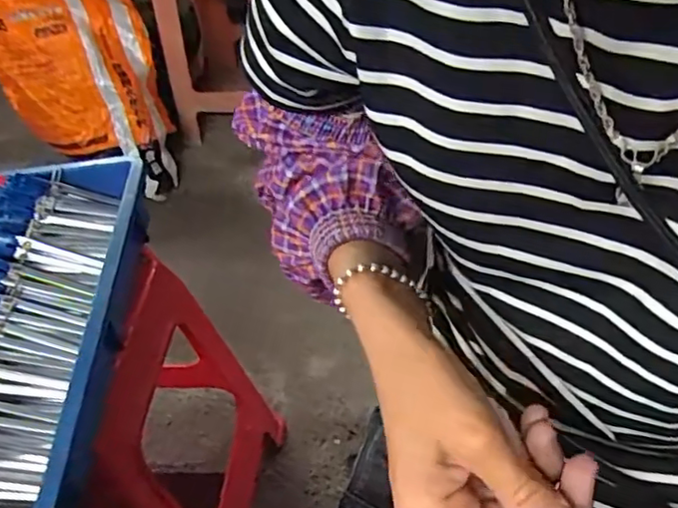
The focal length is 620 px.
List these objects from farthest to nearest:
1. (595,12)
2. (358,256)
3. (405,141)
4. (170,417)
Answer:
(170,417)
(358,256)
(405,141)
(595,12)

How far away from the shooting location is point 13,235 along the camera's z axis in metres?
0.617

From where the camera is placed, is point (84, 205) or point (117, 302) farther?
point (84, 205)

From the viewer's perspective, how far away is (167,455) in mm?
1013

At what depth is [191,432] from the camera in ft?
3.479

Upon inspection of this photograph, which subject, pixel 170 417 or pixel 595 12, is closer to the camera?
pixel 595 12

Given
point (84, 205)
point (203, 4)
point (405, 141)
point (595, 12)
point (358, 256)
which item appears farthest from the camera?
point (203, 4)

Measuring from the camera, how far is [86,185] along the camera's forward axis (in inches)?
28.24

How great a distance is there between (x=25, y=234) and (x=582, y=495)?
565 mm

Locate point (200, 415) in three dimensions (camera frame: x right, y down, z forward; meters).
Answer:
(-0.243, 0.285, 1.083)

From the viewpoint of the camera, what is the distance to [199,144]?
5.172ft

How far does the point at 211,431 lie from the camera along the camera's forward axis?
42.63 inches

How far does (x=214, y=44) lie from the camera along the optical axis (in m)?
1.697

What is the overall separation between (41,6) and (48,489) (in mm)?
1203

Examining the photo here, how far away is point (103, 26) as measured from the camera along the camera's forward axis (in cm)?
136.9

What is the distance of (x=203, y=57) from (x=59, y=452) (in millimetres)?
1376

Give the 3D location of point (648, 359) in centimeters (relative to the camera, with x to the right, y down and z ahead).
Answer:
(14.1, 4.8, 27.4)

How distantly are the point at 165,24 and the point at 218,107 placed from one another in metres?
0.282

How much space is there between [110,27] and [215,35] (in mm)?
382

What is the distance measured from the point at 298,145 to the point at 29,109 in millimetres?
1223

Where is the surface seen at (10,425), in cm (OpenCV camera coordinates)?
(-27.9, 14.6, 53.0)

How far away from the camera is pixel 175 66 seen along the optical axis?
4.919ft

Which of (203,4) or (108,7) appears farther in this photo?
(203,4)
